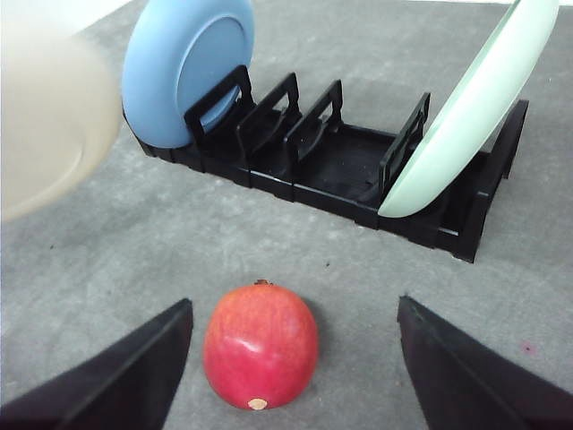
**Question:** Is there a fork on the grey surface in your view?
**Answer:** No, there is no fork in view.

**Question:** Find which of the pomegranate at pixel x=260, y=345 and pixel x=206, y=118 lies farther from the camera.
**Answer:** pixel x=206, y=118

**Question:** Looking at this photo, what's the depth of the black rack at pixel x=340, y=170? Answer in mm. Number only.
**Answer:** 420

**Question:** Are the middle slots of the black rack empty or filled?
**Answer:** The middle slots of the rack are empty.

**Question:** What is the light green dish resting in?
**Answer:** The black rack

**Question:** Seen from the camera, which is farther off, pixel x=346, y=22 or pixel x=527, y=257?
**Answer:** pixel x=346, y=22

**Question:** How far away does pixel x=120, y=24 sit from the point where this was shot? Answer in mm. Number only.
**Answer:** 829

